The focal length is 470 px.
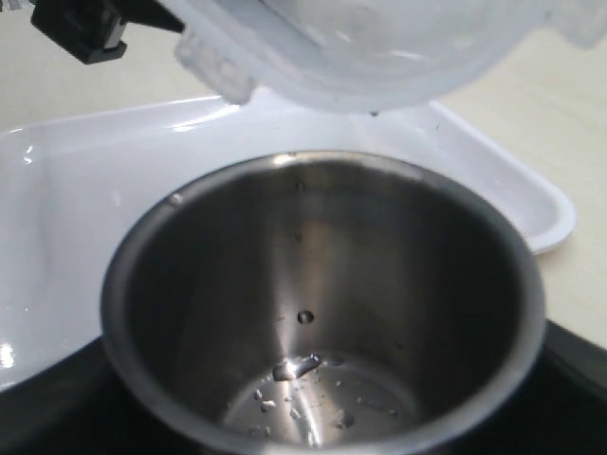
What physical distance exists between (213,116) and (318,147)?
0.253 feet

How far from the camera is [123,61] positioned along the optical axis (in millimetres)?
403

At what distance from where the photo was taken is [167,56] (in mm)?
412

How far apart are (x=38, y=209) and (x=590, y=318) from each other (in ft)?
0.814

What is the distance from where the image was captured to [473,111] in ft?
1.021

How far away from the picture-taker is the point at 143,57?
1.349 feet

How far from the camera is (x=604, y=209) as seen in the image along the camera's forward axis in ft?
0.739

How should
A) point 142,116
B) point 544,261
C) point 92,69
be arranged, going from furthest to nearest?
point 92,69
point 142,116
point 544,261

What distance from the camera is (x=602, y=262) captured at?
7.75 inches

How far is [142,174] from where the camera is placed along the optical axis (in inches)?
10.09

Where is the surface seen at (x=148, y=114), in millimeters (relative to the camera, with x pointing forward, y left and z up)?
(295, 97, 60)

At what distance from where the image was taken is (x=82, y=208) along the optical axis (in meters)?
0.234

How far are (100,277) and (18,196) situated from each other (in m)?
0.085

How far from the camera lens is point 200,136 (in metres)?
0.288

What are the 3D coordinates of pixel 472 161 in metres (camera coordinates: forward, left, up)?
(0.251, -0.091, 0.025)

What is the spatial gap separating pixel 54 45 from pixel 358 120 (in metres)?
0.318

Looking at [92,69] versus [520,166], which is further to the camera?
[92,69]

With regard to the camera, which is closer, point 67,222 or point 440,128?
point 67,222

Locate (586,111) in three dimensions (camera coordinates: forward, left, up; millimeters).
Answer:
(308, -185, 64)

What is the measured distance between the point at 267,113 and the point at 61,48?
0.814ft

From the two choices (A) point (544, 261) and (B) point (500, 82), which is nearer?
(A) point (544, 261)

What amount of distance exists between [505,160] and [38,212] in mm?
234

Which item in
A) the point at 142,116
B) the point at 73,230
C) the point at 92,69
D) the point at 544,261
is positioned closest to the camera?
the point at 544,261
